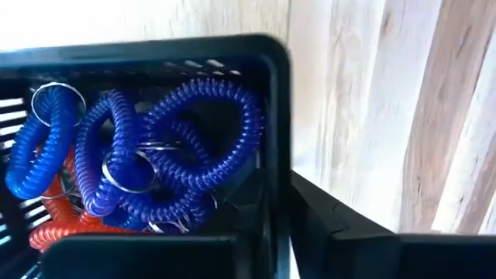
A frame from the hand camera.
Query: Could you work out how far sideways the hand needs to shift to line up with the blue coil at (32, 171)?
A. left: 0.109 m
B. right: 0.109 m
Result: A. left: 0.109 m
